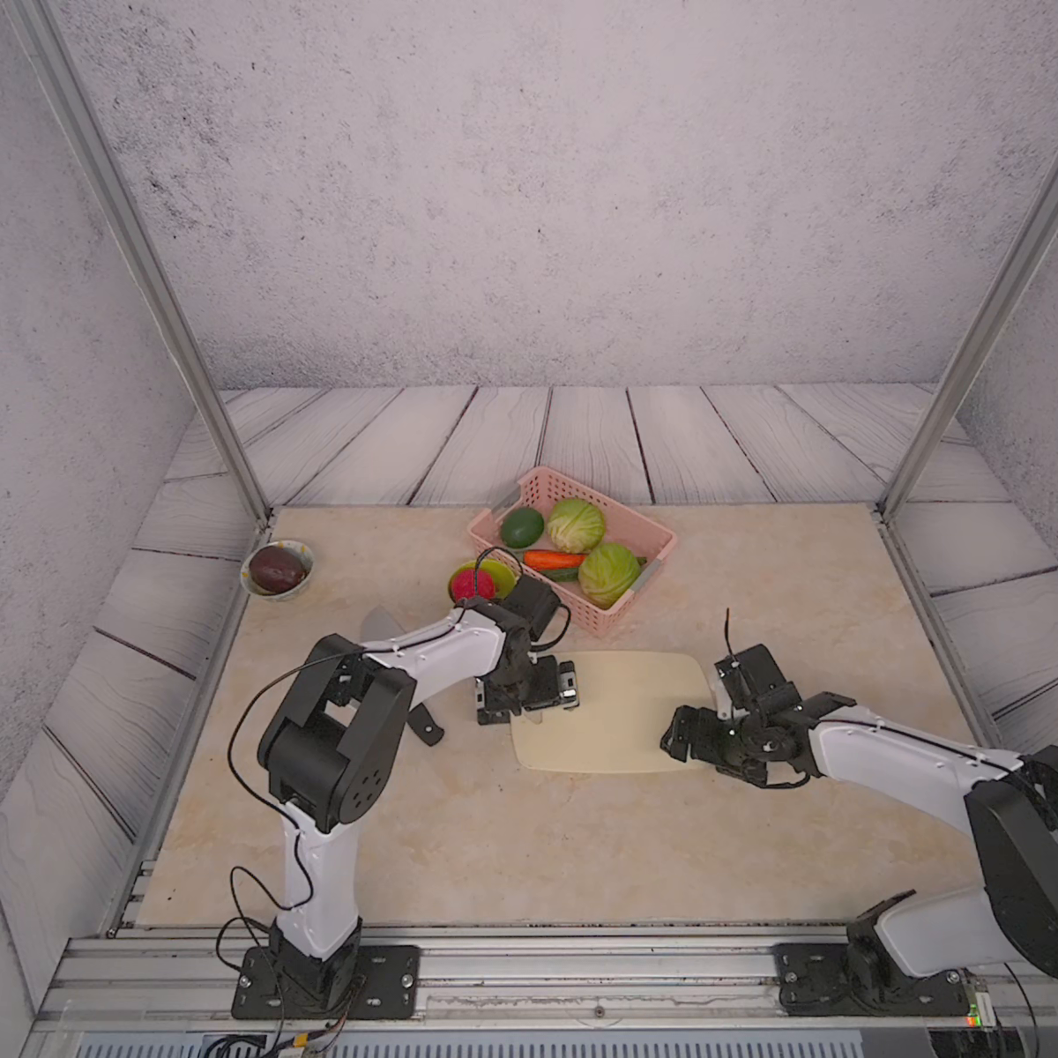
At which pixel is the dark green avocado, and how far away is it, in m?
(521, 526), 1.150 m
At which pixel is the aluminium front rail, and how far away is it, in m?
(599, 985), 0.756 m
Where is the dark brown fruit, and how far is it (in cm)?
(274, 568), 106.5 cm
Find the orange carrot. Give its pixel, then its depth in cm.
(537, 559), 112.0 cm
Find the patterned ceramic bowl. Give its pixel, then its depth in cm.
(303, 550), 111.8 cm
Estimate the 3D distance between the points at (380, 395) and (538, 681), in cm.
55.2
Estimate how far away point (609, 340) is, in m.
1.019
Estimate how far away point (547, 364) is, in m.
1.048
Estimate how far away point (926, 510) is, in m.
1.187
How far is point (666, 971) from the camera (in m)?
0.759
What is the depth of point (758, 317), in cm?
99.3
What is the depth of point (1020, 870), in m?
0.439
